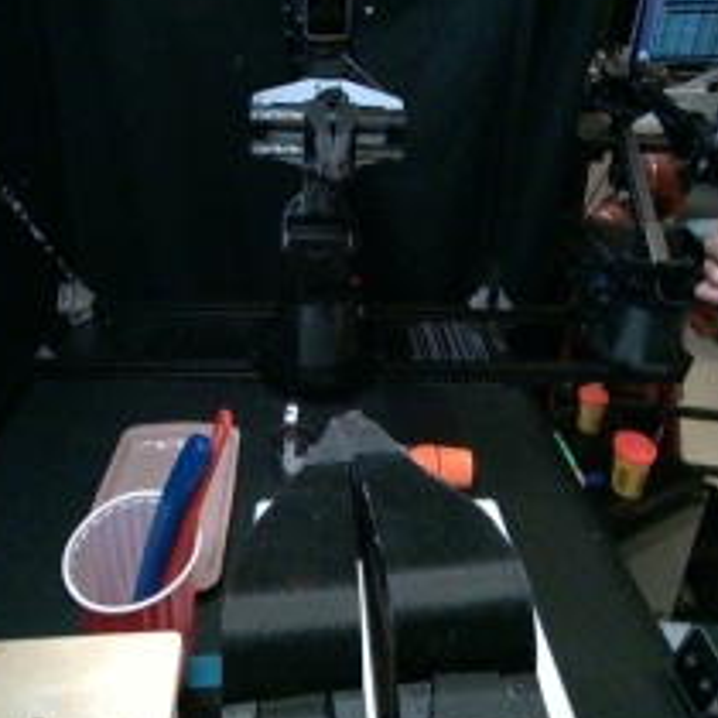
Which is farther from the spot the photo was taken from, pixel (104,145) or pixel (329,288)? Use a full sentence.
Between pixel (329,288) and pixel (104,145), the one that lies farther from the camera is pixel (104,145).
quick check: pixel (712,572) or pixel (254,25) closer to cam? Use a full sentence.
Between pixel (712,572) and pixel (254,25), the one that comes first in depth is pixel (254,25).
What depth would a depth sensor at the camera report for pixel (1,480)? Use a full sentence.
Along the camera's viewing axis, pixel (1,480) is 23.0 inches out.
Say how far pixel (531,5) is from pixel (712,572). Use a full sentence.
Measured in 3D, the distance from pixel (531,5) to pixel (712,572) is 39.8 inches.
